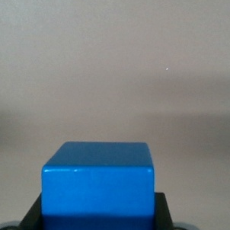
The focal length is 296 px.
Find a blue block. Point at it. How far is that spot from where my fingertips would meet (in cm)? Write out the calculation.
Where the fingertips would meet: pixel (104, 208), depth ≈ 16.4 cm
Blue block: pixel (98, 207), depth ≈ 13.0 cm
Forward = object depth − fingertip depth = 13.0 − 16.4 = -3.4 cm
Right of the fingertips ≈ 0.0 cm
Down from the fingertips ≈ -1.3 cm
Straight-line distance = √(forward² + right² + down²) = √((-3.4)² + 0.0² + (-1.3)²) = 3.6 cm
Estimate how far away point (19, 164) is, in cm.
44.7
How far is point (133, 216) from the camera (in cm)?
13.0
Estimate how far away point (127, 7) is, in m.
0.390
